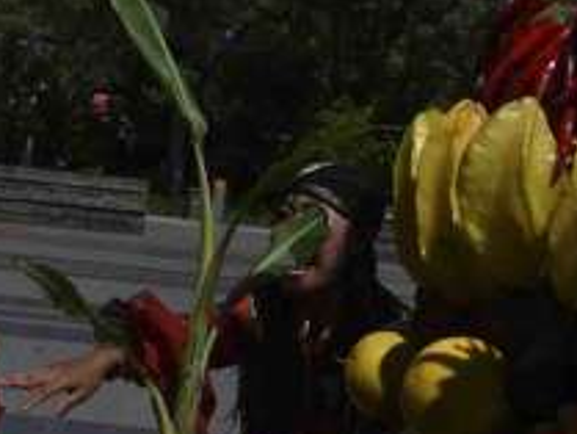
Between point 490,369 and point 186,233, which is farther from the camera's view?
point 186,233

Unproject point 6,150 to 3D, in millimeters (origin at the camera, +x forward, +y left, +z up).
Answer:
(30094, 5167, 1211)

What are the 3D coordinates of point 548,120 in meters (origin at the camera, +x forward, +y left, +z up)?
(2.25, -0.36, 0.13)

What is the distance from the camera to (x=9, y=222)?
63.3ft

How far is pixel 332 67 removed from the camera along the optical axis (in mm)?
27190

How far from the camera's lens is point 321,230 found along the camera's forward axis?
2.70m

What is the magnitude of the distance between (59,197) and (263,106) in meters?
8.68

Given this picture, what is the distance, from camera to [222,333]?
134 inches

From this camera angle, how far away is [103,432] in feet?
25.3

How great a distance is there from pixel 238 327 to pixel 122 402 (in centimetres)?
536

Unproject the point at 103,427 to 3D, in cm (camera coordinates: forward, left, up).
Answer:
(787, 90, -102)

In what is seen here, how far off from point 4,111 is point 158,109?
2.85 metres

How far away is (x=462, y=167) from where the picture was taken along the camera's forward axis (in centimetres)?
215

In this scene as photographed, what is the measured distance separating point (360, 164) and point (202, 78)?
78.9 feet

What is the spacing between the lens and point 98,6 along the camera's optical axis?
23769 mm

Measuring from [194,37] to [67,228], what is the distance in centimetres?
826

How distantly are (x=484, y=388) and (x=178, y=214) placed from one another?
78.2ft

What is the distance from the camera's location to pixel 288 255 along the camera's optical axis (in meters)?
2.62

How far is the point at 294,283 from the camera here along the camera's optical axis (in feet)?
10.7
